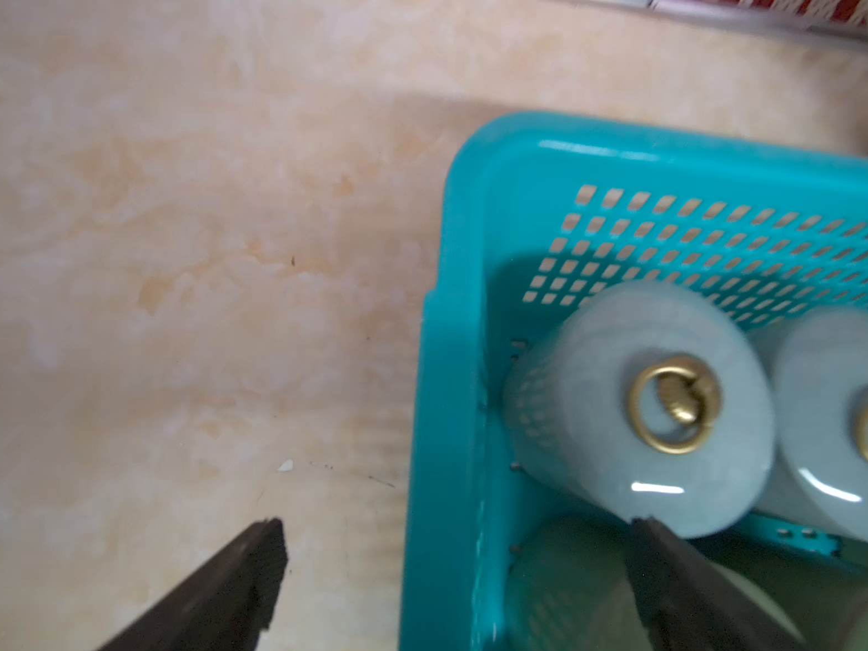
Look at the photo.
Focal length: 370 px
From the end effector fingertips to the turquoise perforated plastic basket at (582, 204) it is 122 millimetres.
